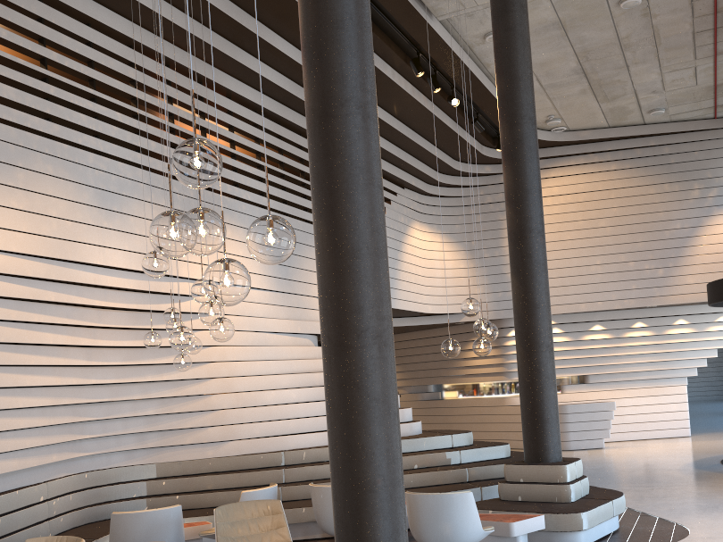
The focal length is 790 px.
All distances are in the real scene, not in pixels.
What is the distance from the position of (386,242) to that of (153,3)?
5120 mm

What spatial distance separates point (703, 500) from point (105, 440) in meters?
6.76

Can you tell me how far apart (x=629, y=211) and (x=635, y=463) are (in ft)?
17.3

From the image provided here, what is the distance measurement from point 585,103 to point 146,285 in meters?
9.09

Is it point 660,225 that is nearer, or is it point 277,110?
point 277,110

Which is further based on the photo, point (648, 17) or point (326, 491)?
point (648, 17)

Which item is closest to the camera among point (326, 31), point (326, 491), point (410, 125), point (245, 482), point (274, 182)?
point (326, 31)

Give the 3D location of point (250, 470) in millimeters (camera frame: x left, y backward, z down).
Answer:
(1258, -8697, 2246)

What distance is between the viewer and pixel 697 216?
15.4 metres

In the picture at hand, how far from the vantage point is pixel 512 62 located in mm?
8286

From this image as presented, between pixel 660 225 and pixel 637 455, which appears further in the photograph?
pixel 660 225

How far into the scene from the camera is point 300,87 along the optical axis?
10673 mm

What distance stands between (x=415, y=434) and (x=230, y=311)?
2.87 metres

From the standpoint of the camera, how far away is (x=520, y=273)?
8.02 meters

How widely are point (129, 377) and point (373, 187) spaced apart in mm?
4940

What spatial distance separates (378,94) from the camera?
11751 mm

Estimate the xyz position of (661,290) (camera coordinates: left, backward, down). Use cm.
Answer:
(-577, -1532, 39)

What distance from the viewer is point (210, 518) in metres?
7.92

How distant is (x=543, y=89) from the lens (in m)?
13.2

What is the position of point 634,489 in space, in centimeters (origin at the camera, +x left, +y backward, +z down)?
(-353, -1003, 283)

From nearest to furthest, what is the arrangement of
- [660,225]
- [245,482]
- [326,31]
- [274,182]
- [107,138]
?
[326,31] < [107,138] < [245,482] < [274,182] < [660,225]

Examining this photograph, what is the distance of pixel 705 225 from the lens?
1533cm

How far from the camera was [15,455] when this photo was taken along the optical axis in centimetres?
661
